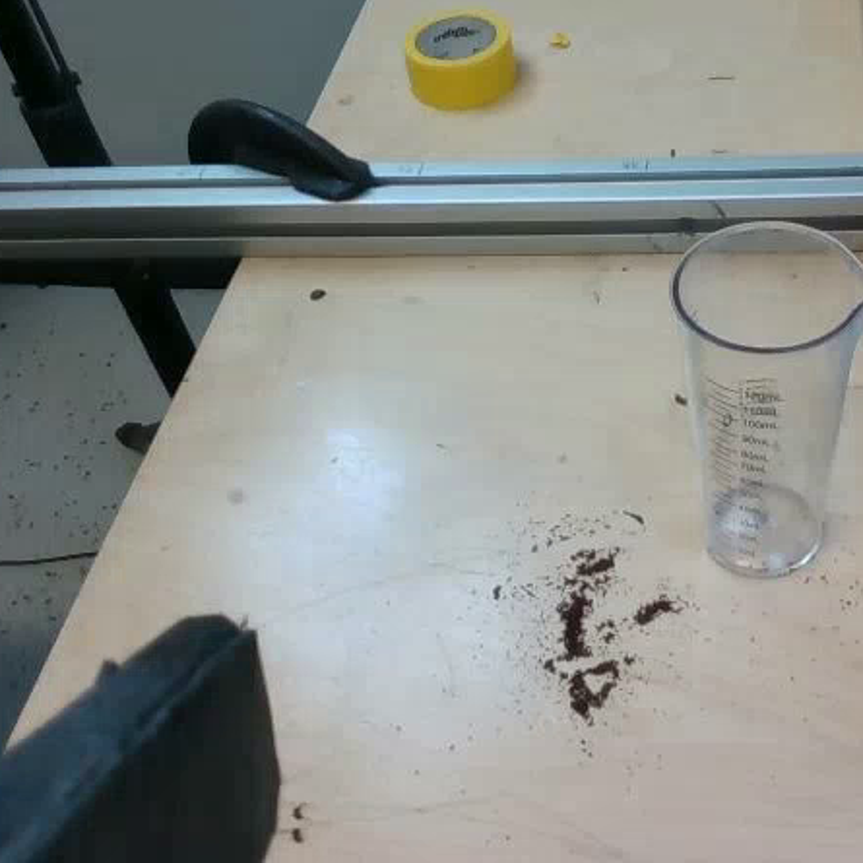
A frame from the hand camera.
Teleop here, how wide is the yellow tape roll @ x=460, y=53 so I can set the jaws?
Answer:
The real width of the yellow tape roll @ x=460, y=53 is roughly 5.2 centimetres.
Please report the distance between the lens and the yellow tape roll @ x=460, y=53.
Answer:
In camera coordinates, the yellow tape roll @ x=460, y=53 has a depth of 59.4 centimetres.
